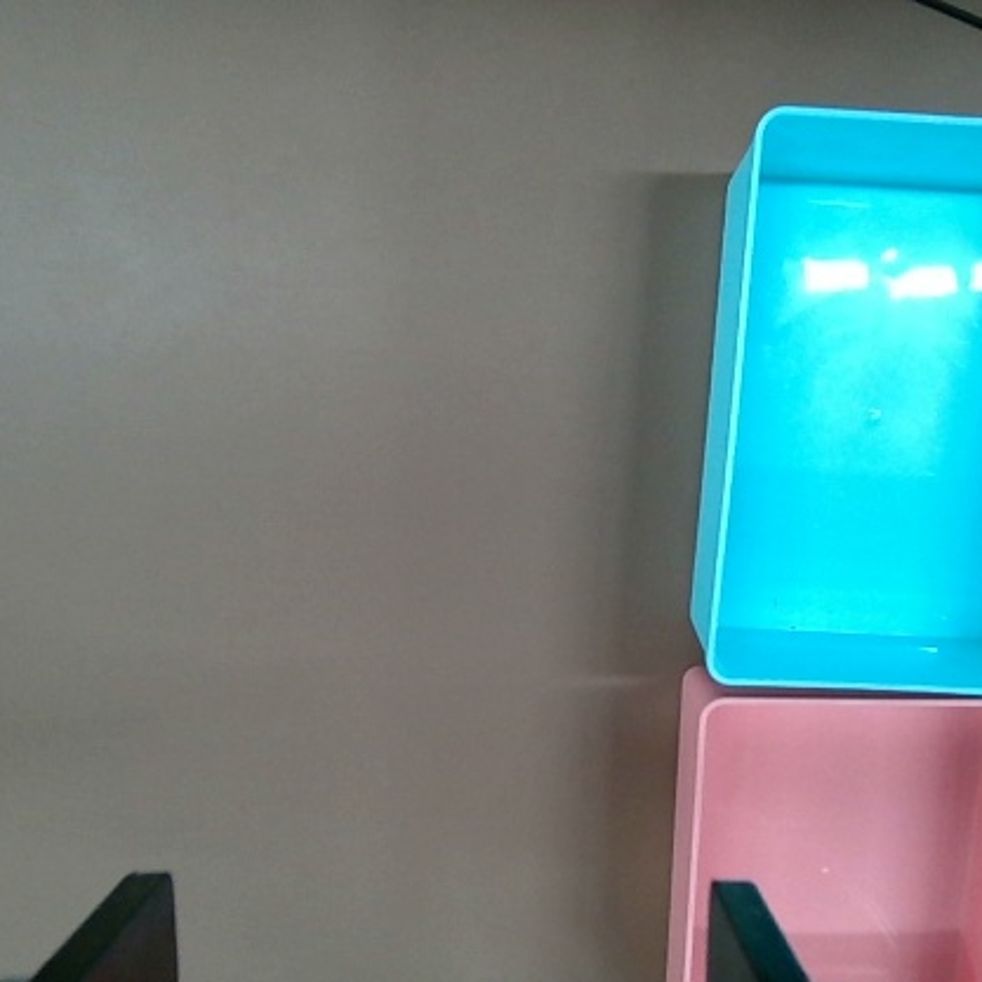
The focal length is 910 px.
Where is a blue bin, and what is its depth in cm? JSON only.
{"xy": [945, 288], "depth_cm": 59.9}
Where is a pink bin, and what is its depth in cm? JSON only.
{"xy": [905, 830], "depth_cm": 66.4}
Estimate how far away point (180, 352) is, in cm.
59.9
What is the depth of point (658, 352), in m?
0.602
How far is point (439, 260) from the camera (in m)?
0.590
